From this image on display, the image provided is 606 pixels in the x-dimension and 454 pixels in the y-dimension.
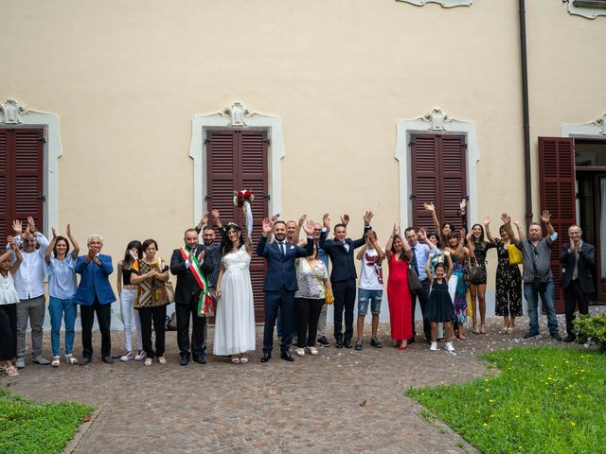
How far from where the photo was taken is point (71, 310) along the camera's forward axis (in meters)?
7.52

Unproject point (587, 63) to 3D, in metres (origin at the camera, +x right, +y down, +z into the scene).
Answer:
(5.14, -2.95, 11.27)

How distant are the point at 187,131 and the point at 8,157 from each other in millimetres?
2755

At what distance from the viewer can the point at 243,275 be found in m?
7.58

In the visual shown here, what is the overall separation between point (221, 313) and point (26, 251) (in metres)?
2.49

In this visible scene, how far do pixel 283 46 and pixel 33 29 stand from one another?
3.92 meters

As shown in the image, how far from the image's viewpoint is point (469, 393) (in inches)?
229

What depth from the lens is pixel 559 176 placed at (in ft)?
36.0

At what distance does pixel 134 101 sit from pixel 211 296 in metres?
3.98

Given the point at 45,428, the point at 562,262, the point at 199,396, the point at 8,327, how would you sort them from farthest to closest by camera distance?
the point at 562,262
the point at 8,327
the point at 199,396
the point at 45,428

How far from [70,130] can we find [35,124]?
0.53 metres

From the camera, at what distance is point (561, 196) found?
11.0 meters

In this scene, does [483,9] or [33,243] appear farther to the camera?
[483,9]

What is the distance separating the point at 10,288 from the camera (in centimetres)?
710

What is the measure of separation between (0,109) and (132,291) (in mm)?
4122

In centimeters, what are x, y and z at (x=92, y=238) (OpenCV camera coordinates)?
(-253, 14, 749)

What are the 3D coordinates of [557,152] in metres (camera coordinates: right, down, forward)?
(4.46, -1.30, 10.95)

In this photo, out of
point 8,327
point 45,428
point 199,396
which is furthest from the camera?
point 8,327

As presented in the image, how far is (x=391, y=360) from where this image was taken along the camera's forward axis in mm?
7438

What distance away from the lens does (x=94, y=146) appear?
384 inches

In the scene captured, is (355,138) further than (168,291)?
Yes

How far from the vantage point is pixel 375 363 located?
729 cm
